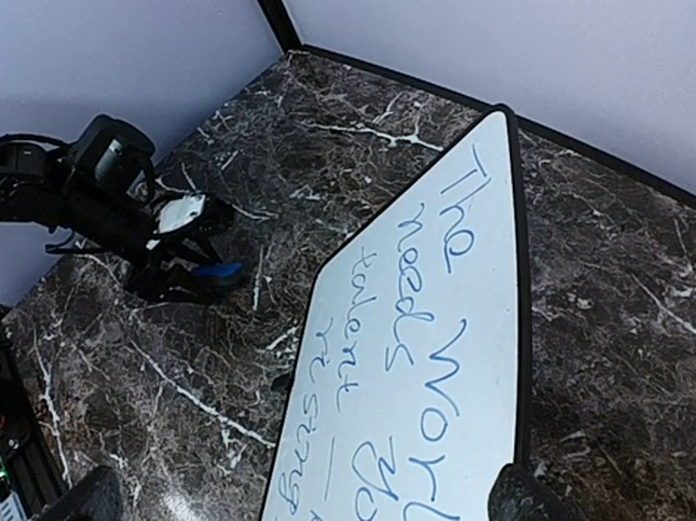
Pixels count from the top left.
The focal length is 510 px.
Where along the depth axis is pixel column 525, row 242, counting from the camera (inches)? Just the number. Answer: 9.8
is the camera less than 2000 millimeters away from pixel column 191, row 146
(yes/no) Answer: Yes
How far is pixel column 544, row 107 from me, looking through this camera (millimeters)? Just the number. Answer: 575
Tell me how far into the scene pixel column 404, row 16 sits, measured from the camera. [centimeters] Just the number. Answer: 63.8
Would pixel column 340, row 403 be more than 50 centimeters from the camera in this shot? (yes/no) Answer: No
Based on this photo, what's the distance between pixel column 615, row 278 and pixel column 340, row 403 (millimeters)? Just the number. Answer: 298
